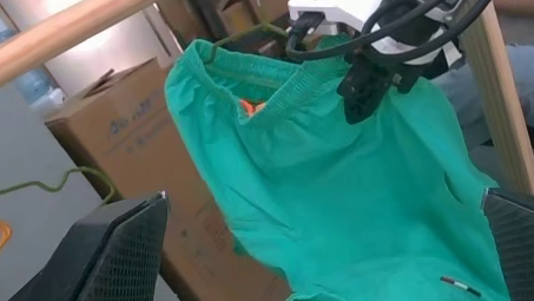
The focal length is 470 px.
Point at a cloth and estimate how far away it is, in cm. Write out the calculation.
Pixel: (362, 211)
Endpoints: (245, 249), (459, 131)
Size in pixels = √((459 - 245)² + (249 - 131)²) = 244 px
Real size ≈ 22.1 cm
Depth = focal length · real size / size in pixels = 470 · 22.1 / 244 = 42.6 cm
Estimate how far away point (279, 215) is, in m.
0.448
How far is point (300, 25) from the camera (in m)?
0.355
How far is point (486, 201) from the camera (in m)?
0.107
